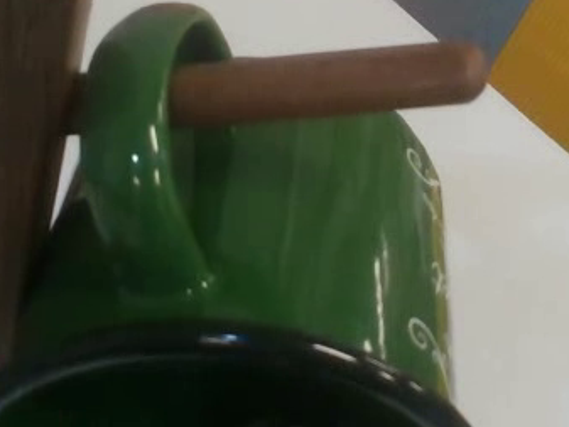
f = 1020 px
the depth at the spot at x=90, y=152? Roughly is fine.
Relative to the camera, the spot at x=90, y=152 sits at a depth of 15 centimetres.
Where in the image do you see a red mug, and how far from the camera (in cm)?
I can't answer that: there isn't a red mug in the photo.
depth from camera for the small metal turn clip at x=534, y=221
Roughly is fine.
This image doesn't seem to have a small metal turn clip in it.
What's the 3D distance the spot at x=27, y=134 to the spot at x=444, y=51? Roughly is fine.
The distance from the spot at x=27, y=134 to the spot at x=444, y=51 is 6 centimetres.
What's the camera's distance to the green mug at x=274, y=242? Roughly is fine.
The green mug at x=274, y=242 sits 17 centimetres from the camera.
